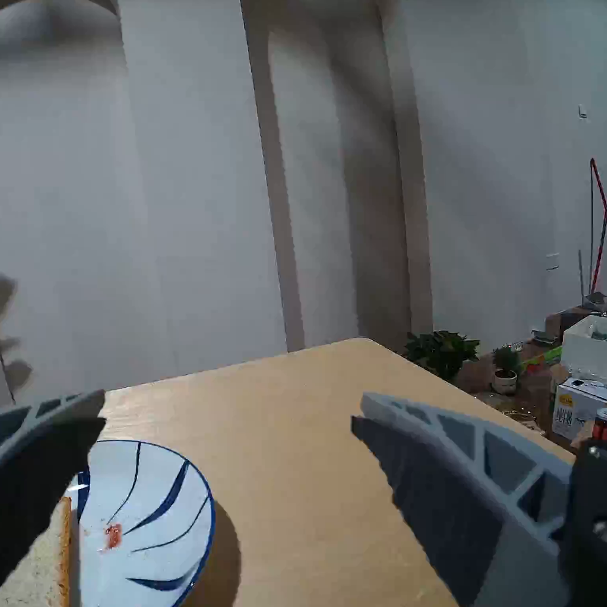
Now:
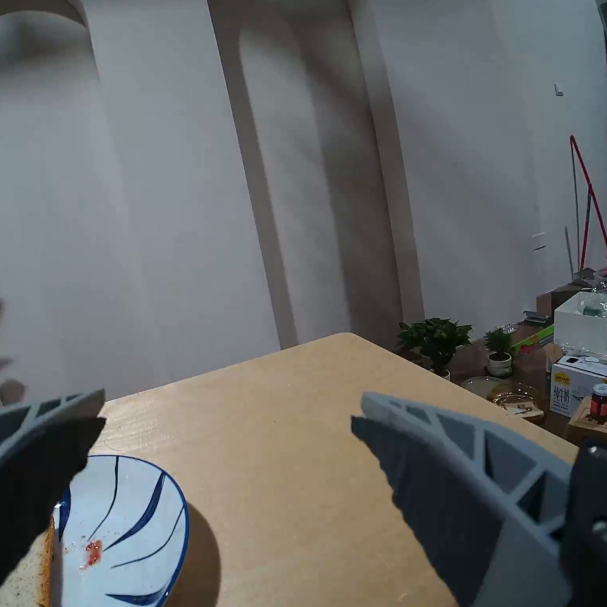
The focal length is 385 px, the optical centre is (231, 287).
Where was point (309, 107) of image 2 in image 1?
[333, 111]
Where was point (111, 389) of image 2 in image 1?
[116, 377]
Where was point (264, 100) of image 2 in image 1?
[289, 101]
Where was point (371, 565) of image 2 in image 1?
[389, 564]
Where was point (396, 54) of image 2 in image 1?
[424, 64]
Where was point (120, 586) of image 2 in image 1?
[142, 570]
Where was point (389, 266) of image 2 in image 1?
[401, 276]
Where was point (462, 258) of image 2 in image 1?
[475, 273]
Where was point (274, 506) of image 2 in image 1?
[292, 502]
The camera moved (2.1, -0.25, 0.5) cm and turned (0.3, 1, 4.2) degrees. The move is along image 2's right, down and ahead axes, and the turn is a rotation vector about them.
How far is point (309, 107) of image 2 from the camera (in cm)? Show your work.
Same point in image 1: (333, 111)
Lens distortion: too large to triangulate
Depth ~ 183.8 cm
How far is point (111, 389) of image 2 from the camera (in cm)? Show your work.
Same point in image 1: (116, 377)
Lens distortion: small
With the camera's turn undone = (116, 377) rotated by (-0.3, -1, -4.2) degrees = (116, 388)
Shift in x = 116 - 111 = 5 px, too small to triangulate
Depth ~ 178.9 cm
